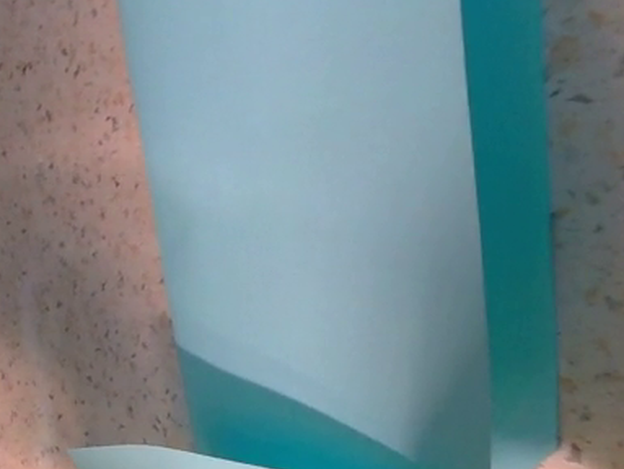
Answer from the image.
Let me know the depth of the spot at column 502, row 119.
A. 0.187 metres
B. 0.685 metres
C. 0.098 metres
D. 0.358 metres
C
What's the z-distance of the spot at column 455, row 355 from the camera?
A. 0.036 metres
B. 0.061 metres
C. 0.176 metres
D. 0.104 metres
D
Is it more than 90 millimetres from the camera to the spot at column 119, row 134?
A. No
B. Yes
B
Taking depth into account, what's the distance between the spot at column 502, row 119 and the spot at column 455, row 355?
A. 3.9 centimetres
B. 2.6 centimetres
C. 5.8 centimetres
A
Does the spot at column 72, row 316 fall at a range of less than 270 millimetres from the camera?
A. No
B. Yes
B
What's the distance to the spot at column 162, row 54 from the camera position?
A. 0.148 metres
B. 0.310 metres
A
